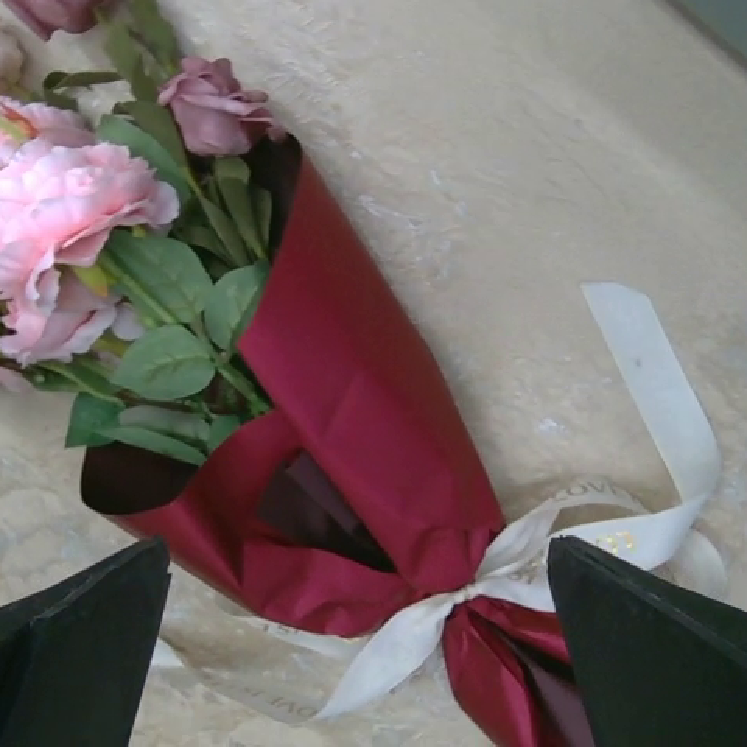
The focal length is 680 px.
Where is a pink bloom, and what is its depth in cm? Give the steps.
Location: (226, 120)
Edge pixels: (181, 129), (245, 90)
Size in the image = √((245 - 181)² + (129 - 90)²) = 75 px
Actual size ≈ 3.0 cm
Depth = focal length · actual size / size in the image = 680 · 3.0 / 75 = 27.2 cm
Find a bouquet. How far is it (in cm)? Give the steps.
Location: (143, 276)
Edge pixels: (114, 520), (366, 254)
Size in the image = √((366 - 114)² + (520 - 254)²) = 366 px
Actual size ≈ 14.6 cm
Depth = focal length · actual size / size in the image = 680 · 14.6 / 366 = 27.1 cm
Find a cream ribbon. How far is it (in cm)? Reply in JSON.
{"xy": [655, 540], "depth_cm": 29.3}
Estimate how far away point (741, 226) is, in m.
0.300
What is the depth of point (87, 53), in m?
0.319
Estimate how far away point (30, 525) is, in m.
0.356
